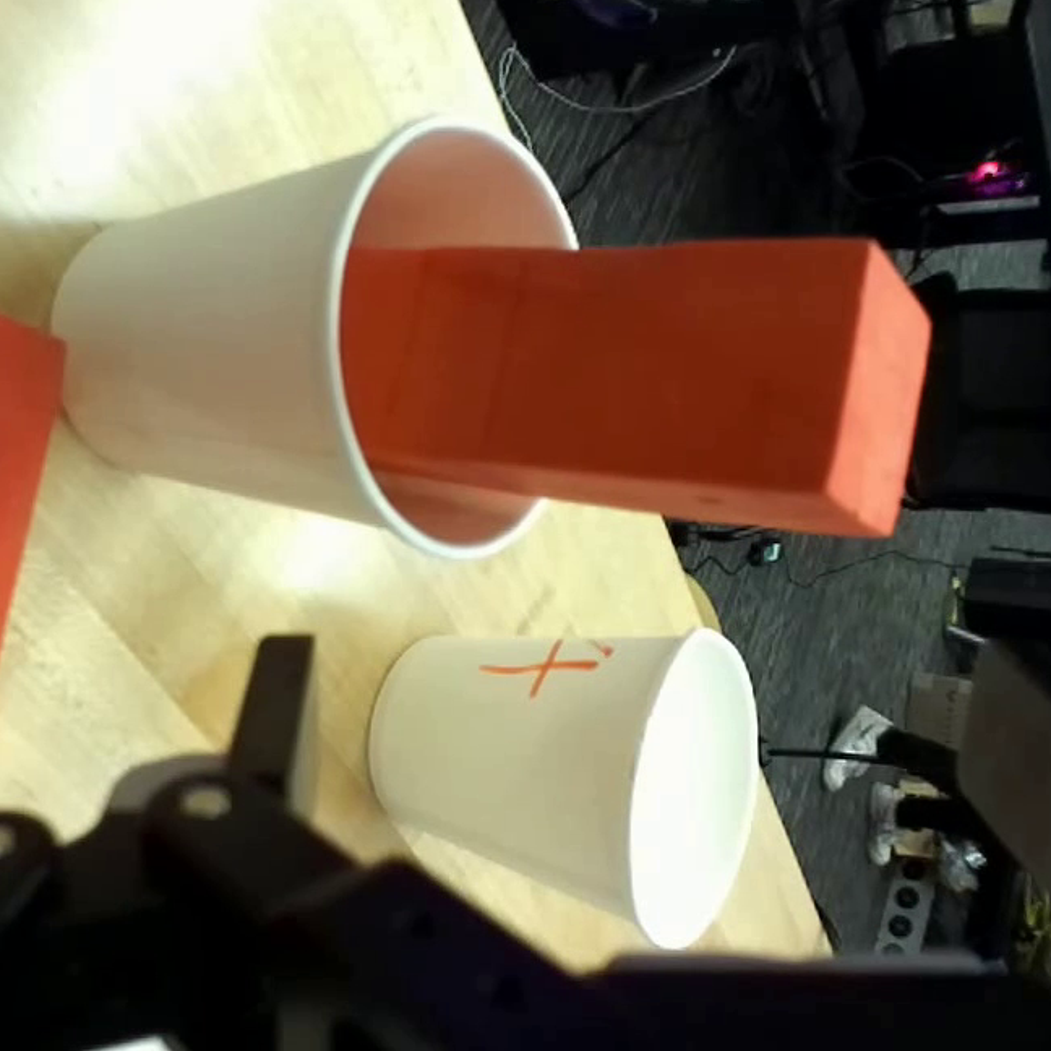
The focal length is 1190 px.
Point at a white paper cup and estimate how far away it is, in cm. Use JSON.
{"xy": [560, 748], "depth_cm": 30.0}
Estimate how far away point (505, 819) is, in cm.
31.1
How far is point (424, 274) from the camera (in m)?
0.207
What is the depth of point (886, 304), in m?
0.172
